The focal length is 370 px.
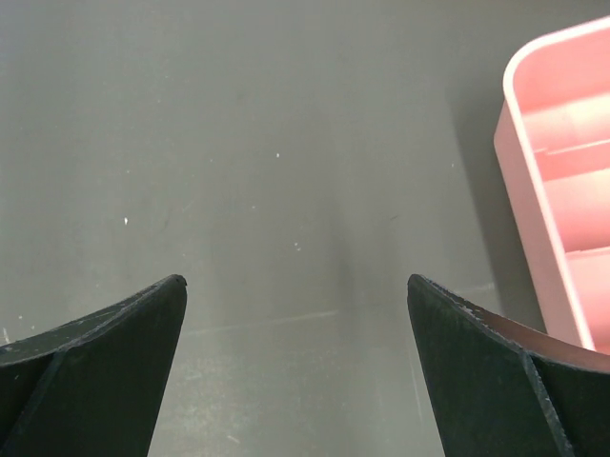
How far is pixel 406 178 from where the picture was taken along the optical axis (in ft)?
0.994

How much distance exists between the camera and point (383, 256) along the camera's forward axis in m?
0.297

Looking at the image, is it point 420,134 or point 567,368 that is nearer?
point 567,368

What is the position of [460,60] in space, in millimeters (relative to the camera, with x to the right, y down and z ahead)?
(130, -143, 308)

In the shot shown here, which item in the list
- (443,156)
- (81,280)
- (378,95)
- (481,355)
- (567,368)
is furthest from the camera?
(81,280)

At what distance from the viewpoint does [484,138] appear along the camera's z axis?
29.2 cm

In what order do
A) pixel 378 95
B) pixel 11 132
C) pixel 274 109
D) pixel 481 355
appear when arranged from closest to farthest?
1. pixel 481 355
2. pixel 378 95
3. pixel 274 109
4. pixel 11 132

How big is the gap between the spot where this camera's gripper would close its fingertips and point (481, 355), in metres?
0.076

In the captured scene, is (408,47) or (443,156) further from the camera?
(408,47)

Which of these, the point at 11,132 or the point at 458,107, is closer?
the point at 458,107

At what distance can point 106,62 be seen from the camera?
417 mm

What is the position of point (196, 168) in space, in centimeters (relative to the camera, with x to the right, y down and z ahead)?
(-10.4, -6.1, 36.0)

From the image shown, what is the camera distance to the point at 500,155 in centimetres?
27.1

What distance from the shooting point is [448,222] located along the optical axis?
288mm

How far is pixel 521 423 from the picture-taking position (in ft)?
0.240

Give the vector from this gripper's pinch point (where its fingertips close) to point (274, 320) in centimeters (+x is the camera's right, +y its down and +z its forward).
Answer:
(-2.1, 5.4, 16.3)

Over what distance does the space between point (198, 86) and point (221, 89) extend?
1.07 inches

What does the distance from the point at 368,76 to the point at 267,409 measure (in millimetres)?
295

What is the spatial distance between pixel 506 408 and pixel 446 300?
0.039 metres

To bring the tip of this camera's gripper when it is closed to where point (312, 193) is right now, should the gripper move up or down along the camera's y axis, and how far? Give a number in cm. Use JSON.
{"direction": "up", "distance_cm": 5.3}

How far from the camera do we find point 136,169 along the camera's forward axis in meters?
0.379

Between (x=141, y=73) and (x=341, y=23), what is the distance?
21.9 cm

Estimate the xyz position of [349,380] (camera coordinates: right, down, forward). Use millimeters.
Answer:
(34, 115, 288)

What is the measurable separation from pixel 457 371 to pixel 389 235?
201mm

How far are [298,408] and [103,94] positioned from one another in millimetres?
383

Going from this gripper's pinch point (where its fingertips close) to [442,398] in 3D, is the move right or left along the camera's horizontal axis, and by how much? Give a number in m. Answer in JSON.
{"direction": "right", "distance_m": 0.046}

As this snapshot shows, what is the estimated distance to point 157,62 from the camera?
39.7 cm
